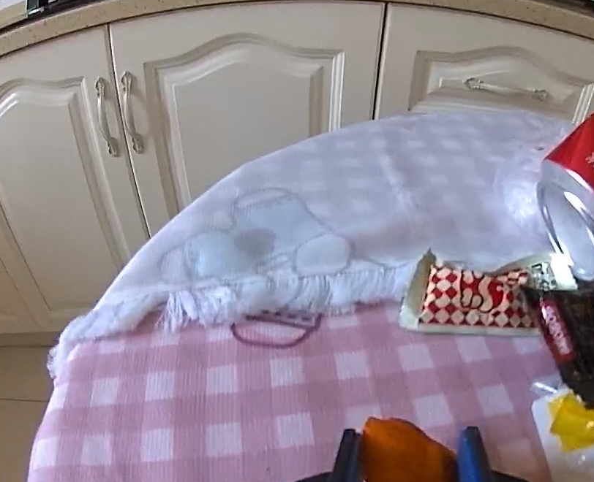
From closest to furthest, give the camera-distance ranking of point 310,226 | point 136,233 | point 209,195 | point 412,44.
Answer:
point 310,226, point 209,195, point 412,44, point 136,233

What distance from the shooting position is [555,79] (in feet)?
1.976

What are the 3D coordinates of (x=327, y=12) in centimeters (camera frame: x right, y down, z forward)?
(2.4, -32.5, 58.1)

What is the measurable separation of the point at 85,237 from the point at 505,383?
0.870 meters

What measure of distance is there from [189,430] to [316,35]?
58.8 cm

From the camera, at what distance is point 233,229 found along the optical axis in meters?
0.224

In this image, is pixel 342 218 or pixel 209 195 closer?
pixel 342 218

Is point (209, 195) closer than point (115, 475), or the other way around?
point (115, 475)

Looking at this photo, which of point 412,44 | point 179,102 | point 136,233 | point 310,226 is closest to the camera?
point 310,226

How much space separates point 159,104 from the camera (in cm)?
67.7

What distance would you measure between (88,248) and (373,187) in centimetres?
77.7

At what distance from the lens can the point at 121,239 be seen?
85.1 centimetres

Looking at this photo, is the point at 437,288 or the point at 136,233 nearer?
the point at 437,288

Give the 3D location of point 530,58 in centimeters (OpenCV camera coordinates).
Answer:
(33.2, -29.8, 58.7)

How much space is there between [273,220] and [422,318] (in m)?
0.095

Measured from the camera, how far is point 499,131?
0.314 meters

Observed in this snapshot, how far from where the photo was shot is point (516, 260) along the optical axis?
0.185m

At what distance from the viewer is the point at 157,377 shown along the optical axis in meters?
0.160

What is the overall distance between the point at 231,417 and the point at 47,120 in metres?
0.744

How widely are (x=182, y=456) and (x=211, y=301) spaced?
0.067 m

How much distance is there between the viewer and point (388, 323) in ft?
0.569

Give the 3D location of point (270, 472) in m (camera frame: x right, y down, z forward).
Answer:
(-0.011, 0.071, 0.128)

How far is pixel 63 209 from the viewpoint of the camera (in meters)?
0.804
